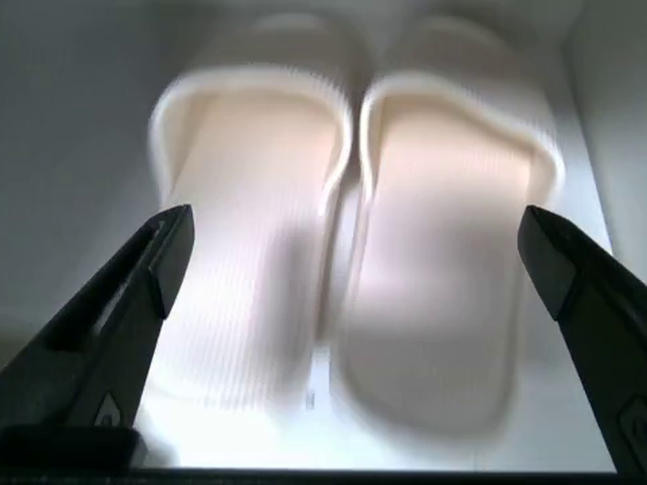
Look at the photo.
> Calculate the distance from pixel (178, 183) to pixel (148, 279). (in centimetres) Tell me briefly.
The actual distance between pixel (178, 183) and pixel (148, 279) is close to 11.3 cm.
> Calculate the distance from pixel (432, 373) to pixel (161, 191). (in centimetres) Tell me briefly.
The actual distance between pixel (432, 373) and pixel (161, 191) is close to 14.2 cm.
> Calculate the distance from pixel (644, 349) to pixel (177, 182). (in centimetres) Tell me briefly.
The actual distance between pixel (644, 349) and pixel (177, 182) is close to 18.1 cm.
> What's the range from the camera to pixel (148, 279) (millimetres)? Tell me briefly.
Pixel (148, 279) is at a depth of 94 mm.
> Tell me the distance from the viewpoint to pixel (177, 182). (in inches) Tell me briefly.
The distance between the lens and pixel (177, 182) is 7.9 in.
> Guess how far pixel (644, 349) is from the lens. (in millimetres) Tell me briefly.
In camera coordinates, pixel (644, 349) has a depth of 74 mm.
